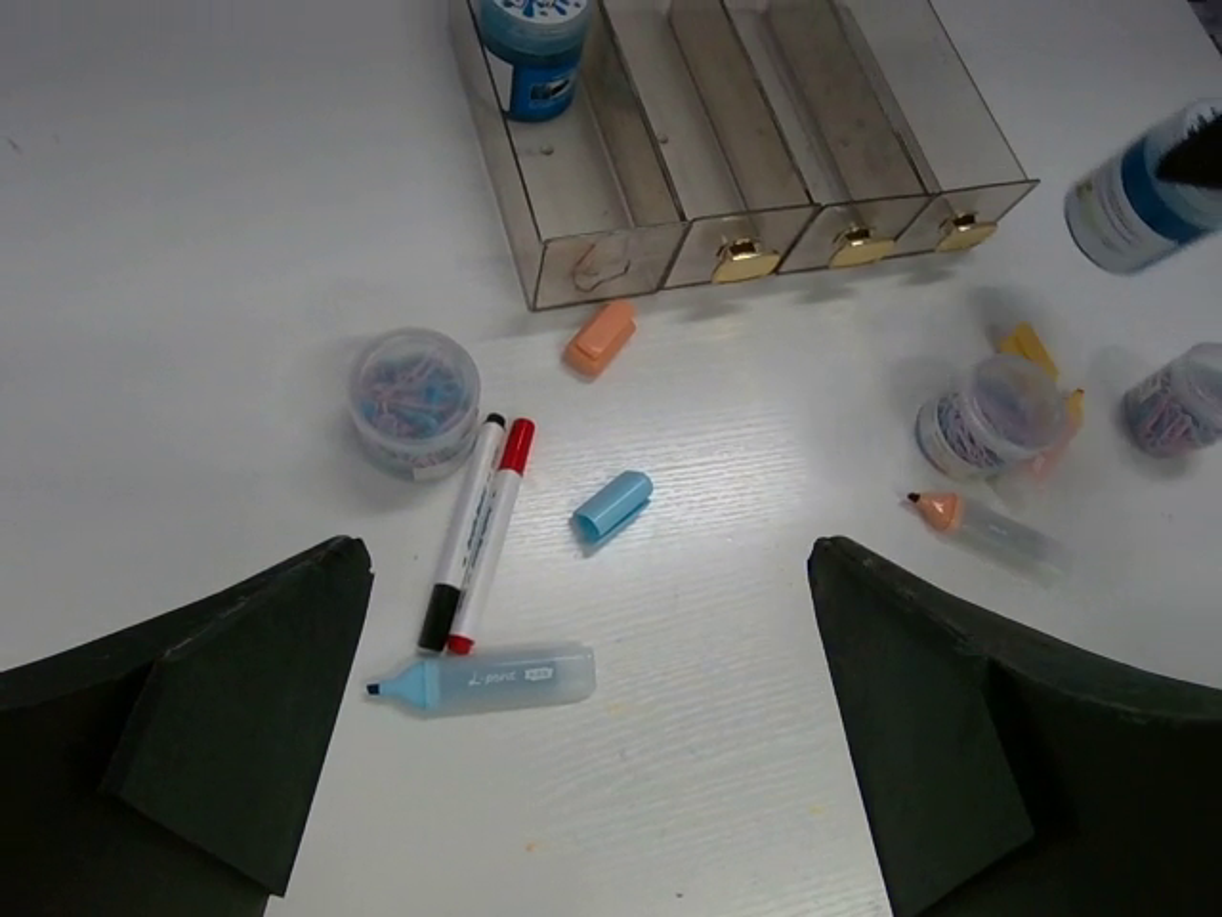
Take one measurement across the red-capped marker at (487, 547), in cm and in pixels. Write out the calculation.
Physical size: about 12.1 cm
Endpoints: (458, 655), (524, 419)
Apparent size = sqrt((524 - 458)^2 + (655 - 419)^2) = 245 px
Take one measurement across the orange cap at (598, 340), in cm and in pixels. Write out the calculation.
Physical size: about 4.8 cm
Endpoints: (575, 368), (630, 305)
Apparent size = sqrt((630 - 575)^2 + (368 - 305)^2) = 84 px
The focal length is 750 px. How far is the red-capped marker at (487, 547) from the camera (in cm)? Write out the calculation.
Distance = focal length * physical size / apparent size = 750 * 12.1 / 245 = 37.0 cm
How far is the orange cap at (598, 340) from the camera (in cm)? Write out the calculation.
Distance = focal length * physical size / apparent size = 750 * 4.8 / 84 = 42.9 cm
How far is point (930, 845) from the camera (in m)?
0.10
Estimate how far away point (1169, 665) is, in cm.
42.8
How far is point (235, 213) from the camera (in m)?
0.40
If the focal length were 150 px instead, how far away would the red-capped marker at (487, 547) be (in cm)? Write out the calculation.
Distance = focal length * physical size / apparent size = 150 * 12.1 / 245 = 7.4 cm
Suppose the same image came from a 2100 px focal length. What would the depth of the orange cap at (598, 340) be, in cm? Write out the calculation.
Distance = focal length * physical size / apparent size = 2100 * 4.8 / 84 = 120.0 cm
